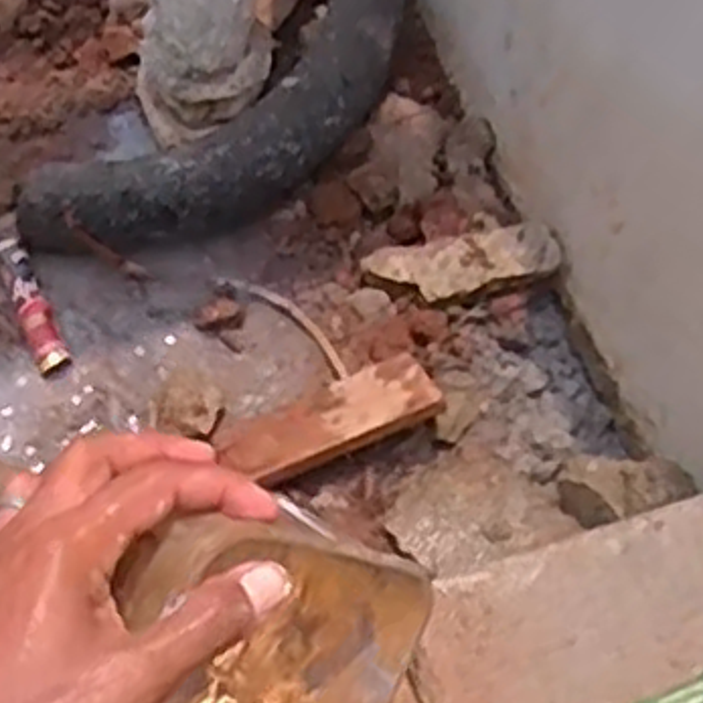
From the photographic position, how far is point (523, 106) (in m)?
0.887

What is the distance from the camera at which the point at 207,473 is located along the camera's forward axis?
1.335ft

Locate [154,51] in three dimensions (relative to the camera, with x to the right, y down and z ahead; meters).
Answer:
(-0.145, -0.222, 0.900)

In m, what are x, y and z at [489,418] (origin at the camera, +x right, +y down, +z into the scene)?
(0.092, 0.045, 0.832)

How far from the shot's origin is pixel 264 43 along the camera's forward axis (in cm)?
90.5

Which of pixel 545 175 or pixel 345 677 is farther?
pixel 545 175

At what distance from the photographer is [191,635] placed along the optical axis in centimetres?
37.3

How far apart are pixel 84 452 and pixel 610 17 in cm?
47.4

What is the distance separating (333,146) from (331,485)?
0.286 meters

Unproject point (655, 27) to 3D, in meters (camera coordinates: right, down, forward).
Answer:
(0.173, -0.186, 0.718)

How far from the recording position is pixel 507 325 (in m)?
0.853

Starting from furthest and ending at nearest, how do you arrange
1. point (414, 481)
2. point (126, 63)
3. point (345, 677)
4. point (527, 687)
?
point (126, 63) > point (414, 481) > point (527, 687) > point (345, 677)

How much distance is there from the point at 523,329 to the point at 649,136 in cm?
16.3

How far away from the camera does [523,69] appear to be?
879mm

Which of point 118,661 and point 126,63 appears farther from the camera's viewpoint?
point 126,63

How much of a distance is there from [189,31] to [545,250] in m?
0.294

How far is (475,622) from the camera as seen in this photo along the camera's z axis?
640 mm

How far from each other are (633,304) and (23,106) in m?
0.497

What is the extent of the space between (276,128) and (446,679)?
0.423 m

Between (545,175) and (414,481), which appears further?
(545,175)

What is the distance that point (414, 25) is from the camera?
1.026 meters

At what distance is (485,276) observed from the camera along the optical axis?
2.821 ft

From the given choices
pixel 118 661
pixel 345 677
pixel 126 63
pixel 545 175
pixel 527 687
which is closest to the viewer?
pixel 118 661
